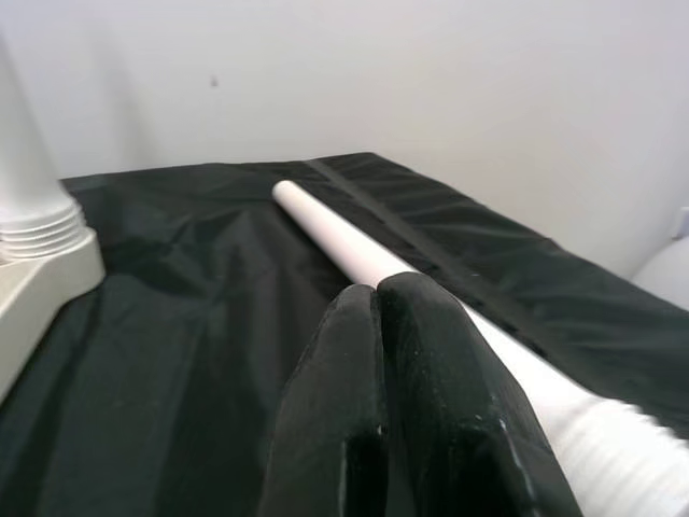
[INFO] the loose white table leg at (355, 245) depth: 31.0 cm
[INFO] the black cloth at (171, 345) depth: 27.1 cm
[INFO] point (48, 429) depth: 21.0 cm
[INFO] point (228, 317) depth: 29.7 cm
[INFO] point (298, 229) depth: 41.5 cm
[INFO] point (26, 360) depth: 25.2 cm
